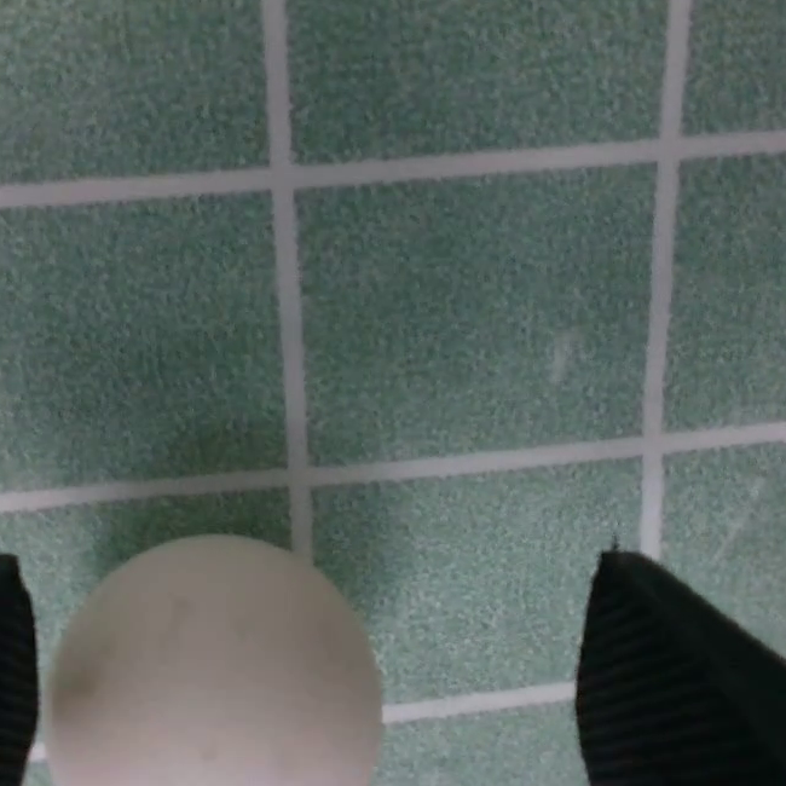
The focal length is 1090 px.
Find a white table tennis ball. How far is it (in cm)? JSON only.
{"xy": [217, 678], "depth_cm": 11.5}
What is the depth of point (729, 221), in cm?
13.9
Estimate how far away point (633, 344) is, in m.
0.14
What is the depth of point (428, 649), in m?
0.15
